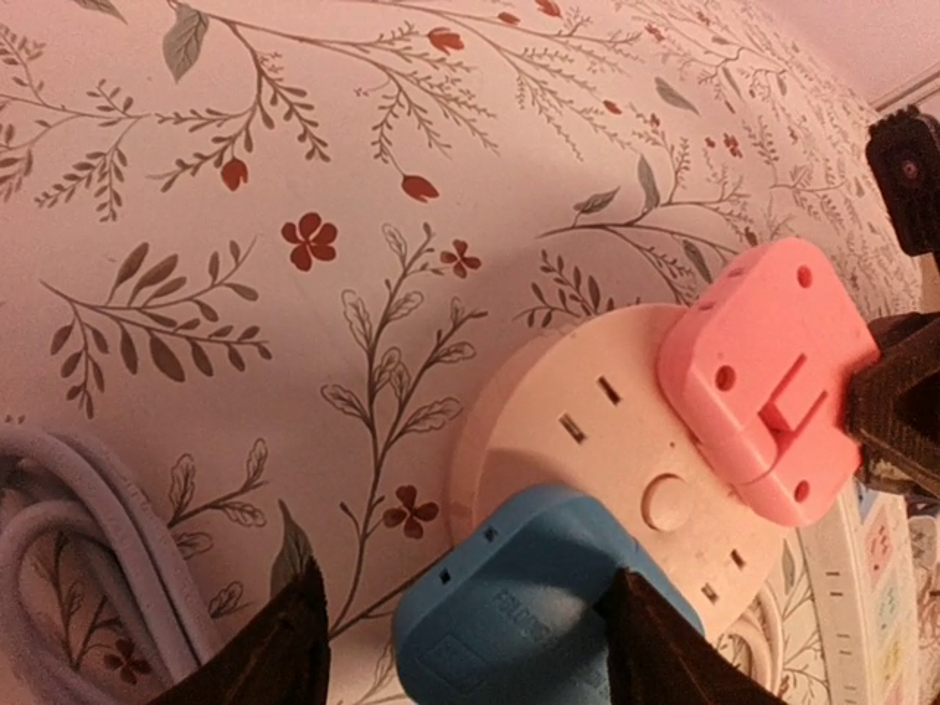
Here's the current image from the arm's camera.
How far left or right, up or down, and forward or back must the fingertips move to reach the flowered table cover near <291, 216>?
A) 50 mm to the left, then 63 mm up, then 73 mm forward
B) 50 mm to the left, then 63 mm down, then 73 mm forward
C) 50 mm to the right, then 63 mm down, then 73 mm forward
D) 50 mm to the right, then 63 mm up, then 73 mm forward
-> A
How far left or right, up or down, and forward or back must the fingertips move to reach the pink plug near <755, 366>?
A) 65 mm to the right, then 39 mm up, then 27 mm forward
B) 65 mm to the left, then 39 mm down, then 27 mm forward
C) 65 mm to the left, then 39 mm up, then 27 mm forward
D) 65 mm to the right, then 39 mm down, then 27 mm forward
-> A
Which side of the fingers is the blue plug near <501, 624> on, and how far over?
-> 7 mm to the right
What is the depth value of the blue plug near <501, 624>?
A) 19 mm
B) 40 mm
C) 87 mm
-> C
